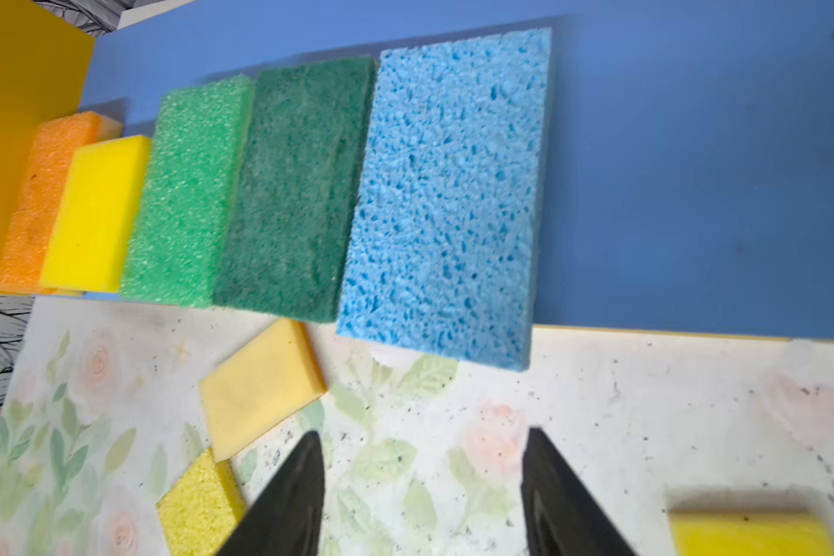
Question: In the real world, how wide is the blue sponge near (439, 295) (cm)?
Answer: About 7.4 cm.

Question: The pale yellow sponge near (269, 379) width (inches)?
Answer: About 2.9 in.

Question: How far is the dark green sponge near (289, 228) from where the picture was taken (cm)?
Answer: About 17.7 cm.

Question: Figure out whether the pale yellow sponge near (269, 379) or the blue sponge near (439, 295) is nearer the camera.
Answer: The blue sponge.

